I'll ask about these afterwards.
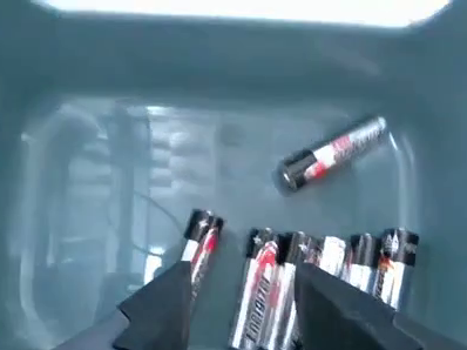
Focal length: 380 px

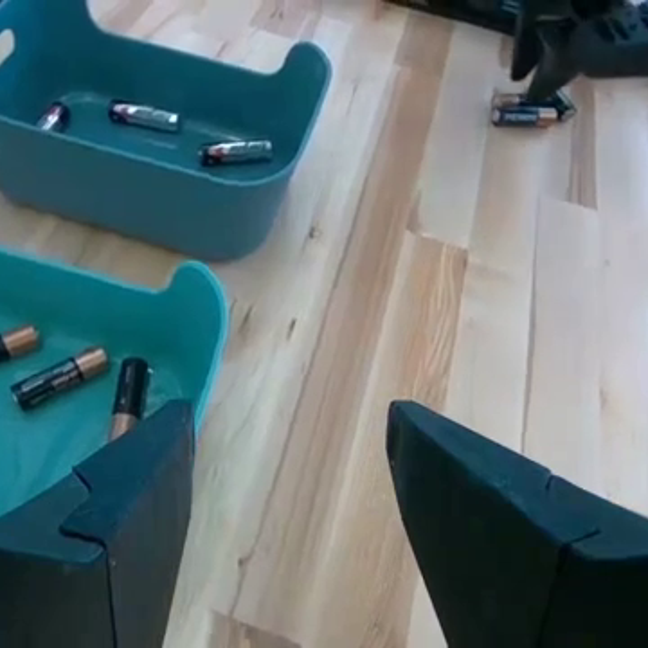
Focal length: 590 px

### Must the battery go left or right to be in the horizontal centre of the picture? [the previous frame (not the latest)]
left

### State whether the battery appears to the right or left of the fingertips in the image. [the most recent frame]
left

